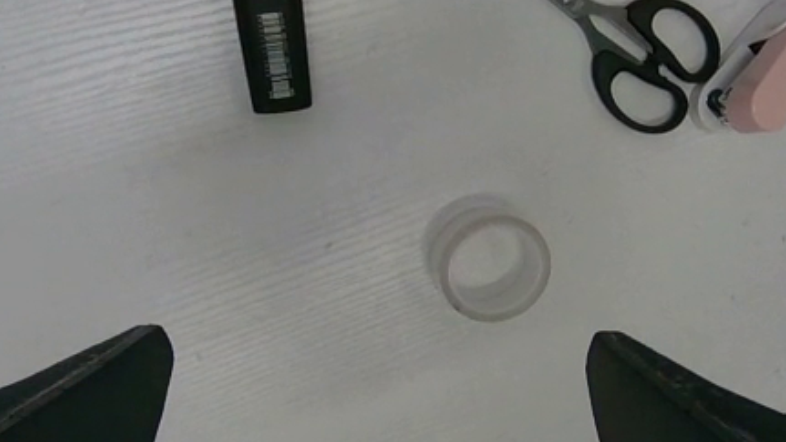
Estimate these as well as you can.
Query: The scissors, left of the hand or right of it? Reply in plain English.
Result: The scissors lies to the gripper's right.
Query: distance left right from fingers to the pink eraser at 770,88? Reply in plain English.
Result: Measured left/right from the fingertips, the pink eraser at 770,88 sits 15.7 cm right.
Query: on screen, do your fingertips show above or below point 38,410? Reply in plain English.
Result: In the picture, the fingertips are above point 38,410.
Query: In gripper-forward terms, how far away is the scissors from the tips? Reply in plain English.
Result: The axial distance from the jaws to the scissors is 19.8 cm.
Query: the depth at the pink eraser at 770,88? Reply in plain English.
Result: The pink eraser at 770,88 lies at roughly 29.6 cm from the camera.
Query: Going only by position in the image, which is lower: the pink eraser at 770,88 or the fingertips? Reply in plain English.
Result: The fingertips are lower in the image.
